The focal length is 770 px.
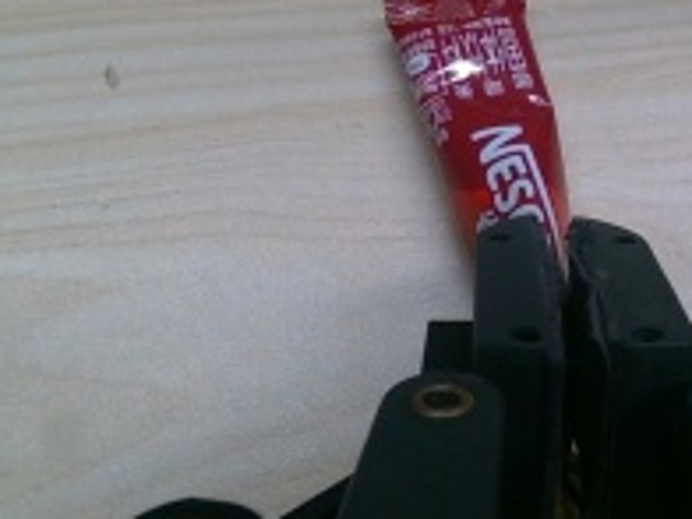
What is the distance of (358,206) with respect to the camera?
134mm

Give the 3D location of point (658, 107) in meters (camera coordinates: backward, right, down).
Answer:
(-0.140, 0.060, -0.030)

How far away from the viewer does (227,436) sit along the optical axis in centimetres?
11.6

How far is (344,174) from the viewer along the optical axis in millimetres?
137

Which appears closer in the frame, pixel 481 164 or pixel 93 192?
pixel 481 164

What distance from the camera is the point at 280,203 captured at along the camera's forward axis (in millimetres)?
135

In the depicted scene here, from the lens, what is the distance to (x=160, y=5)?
160 mm

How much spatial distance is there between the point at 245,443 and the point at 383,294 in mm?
31

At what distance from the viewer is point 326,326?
12.3 centimetres

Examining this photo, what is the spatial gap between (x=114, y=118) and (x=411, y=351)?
70 mm

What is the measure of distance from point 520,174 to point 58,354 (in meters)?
0.074

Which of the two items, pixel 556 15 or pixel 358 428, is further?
pixel 556 15

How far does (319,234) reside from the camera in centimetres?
13.1

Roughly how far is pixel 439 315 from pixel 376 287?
0.037ft

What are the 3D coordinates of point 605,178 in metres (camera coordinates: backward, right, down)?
(-0.133, 0.047, -0.015)

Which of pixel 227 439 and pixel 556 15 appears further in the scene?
pixel 556 15

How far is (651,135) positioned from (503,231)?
2.25 inches

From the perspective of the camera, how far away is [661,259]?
12.4cm

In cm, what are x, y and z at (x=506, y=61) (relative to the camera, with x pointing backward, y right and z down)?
(-12.5, 2.7, -3.3)

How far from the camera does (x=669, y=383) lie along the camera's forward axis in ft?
0.238

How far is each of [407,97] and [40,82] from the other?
0.220 feet
